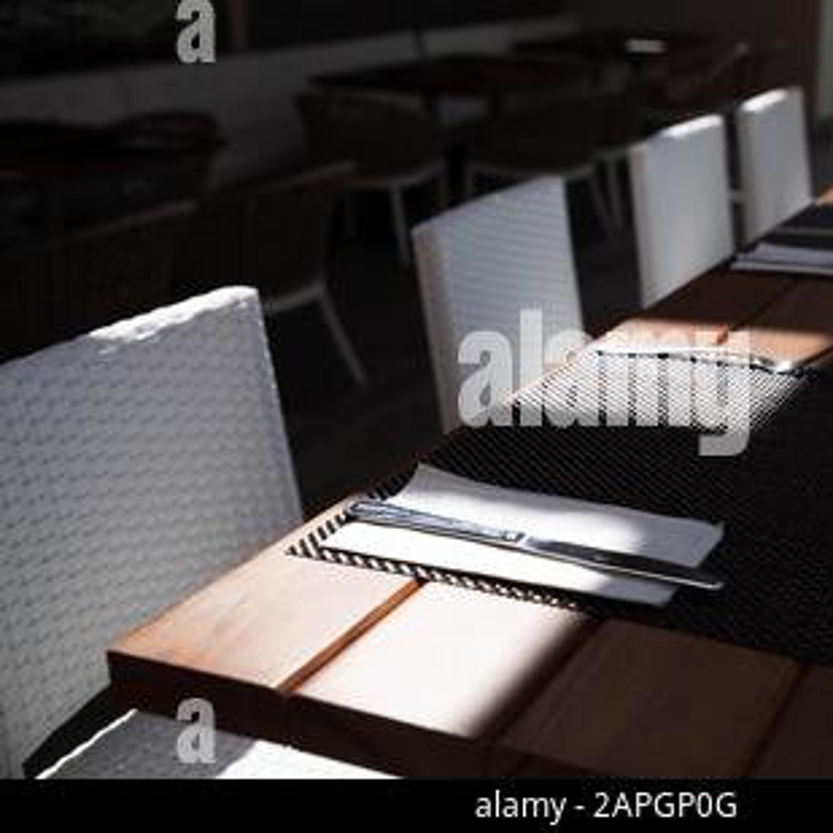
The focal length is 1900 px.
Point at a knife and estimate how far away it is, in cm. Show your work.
Position in the image: (535, 545)
Edges: (349, 508), (723, 586)
Size in the image = √((723 - 349)² + (586 - 508)²) = 382 px
True size ≈ 20.9 cm
Distance from the camera = focal length · true size / size in the image = 1900 · 20.9 / 382 = 104.0 cm
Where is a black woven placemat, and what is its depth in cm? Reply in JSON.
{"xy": [761, 494], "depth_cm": 106.9}
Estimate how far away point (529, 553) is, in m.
1.000
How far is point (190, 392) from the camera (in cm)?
119.9
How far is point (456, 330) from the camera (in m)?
1.427
